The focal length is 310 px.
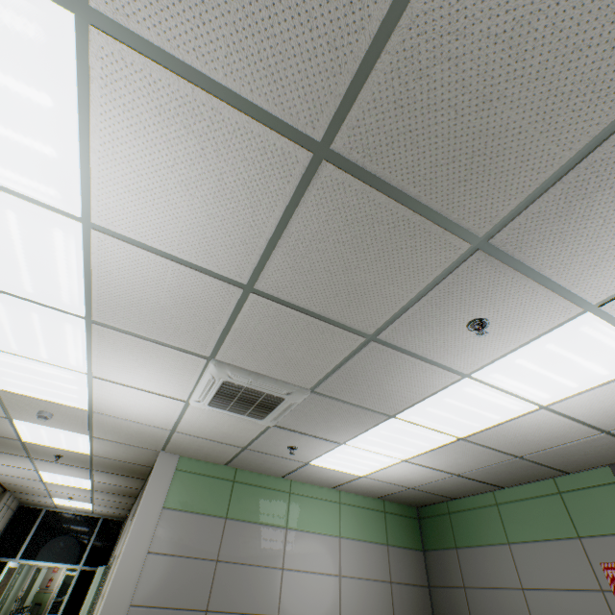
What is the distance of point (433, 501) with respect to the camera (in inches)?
227

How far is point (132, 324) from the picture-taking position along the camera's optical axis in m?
2.45

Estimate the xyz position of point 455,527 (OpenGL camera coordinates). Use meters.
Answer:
(2.59, -3.85, -5.39)

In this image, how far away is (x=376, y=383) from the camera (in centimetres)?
285

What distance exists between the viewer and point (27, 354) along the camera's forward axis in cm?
289

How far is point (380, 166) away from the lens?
144 centimetres

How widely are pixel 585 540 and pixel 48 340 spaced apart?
6425mm

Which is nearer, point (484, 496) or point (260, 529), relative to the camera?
point (260, 529)

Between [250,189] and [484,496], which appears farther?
[484,496]

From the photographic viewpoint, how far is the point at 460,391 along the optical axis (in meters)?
2.85

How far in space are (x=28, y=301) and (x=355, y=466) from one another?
4.37m

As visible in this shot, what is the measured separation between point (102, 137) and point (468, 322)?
7.82 feet

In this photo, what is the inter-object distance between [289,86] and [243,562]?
5596mm

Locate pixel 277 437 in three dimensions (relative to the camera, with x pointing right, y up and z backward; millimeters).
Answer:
(-392, -1688, -3986)

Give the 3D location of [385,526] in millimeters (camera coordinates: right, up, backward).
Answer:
(1448, -4041, -5684)

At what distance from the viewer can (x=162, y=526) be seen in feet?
13.9

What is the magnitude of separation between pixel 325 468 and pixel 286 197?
175 inches

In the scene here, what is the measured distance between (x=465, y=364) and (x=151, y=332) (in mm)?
2587

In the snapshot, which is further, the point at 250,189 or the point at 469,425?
the point at 469,425

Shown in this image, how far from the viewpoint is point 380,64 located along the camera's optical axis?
45.9 inches

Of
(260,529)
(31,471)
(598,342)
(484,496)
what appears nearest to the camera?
(598,342)

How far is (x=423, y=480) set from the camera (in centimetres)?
489

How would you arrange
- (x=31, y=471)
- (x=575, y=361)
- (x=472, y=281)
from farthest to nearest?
(x=31, y=471), (x=575, y=361), (x=472, y=281)
